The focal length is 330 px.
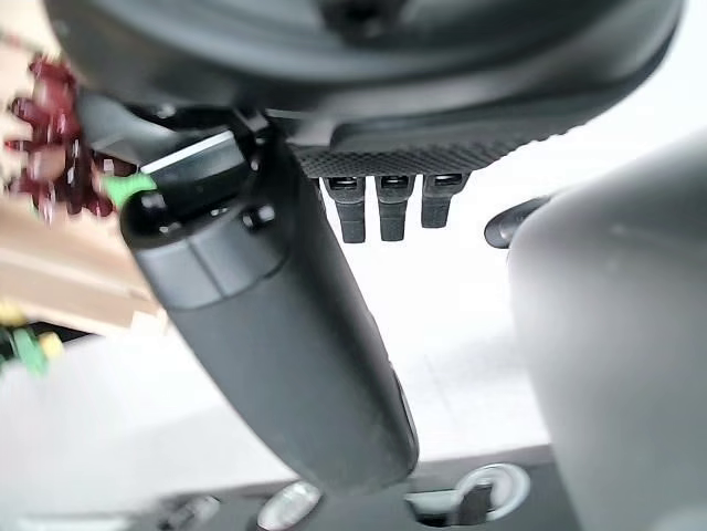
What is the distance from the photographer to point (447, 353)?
25.65 inches

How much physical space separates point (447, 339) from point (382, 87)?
645 millimetres

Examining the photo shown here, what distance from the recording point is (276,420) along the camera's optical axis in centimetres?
6.5

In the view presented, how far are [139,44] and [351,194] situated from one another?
0.329 feet

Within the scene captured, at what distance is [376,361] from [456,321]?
0.595 metres

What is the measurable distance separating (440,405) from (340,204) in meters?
0.637

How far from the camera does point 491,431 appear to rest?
2.117ft

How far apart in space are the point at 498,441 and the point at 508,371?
149mm

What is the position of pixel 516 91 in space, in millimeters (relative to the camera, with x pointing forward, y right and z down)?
(46, 23, -25)

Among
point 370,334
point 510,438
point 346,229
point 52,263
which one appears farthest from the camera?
point 510,438

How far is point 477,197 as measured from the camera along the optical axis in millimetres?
576

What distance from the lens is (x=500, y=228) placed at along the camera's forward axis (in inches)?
22.20

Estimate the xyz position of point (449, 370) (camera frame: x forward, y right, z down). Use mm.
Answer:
(657, 192, 183)

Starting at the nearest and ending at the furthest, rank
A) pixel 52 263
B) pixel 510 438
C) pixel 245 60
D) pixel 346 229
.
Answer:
pixel 245 60 → pixel 346 229 → pixel 52 263 → pixel 510 438

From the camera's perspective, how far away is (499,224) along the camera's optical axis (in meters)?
0.566

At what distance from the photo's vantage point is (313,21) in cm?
3.8

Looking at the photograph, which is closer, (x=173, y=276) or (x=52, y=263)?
(x=173, y=276)

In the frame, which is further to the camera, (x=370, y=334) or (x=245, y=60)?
(x=370, y=334)

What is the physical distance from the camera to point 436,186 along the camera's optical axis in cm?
13.0

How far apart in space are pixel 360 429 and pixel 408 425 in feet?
0.074

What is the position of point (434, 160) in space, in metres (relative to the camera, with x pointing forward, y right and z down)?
(0.077, 0.019, -0.027)

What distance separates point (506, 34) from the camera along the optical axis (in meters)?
0.040
